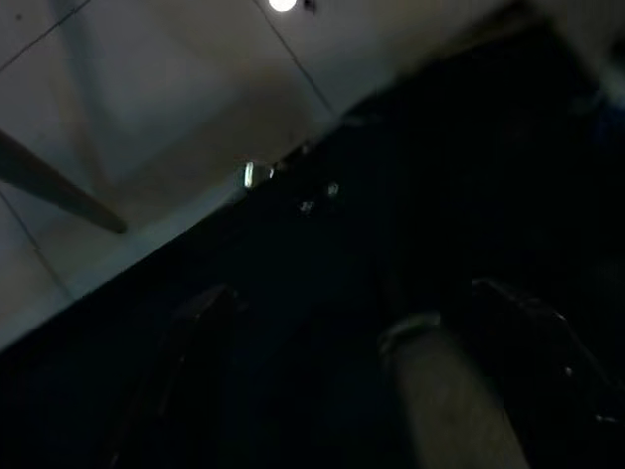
Q1. How far from the camera would you say point (508, 297) is, in m? Return JSON.
A1. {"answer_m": 0.091}

Q2. Next: point (495, 294) or point (5, 203), which is closer to the camera? Return JSON.
A2. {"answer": "point (495, 294)"}

Q3. Where along the depth axis is point (611, 421), counting from the camera, in m? Return JSON.
A3. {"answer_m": 0.062}

Q4. Given point (574, 366) and point (4, 201), return the one farther from the camera. Return JSON.
A4. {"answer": "point (4, 201)"}

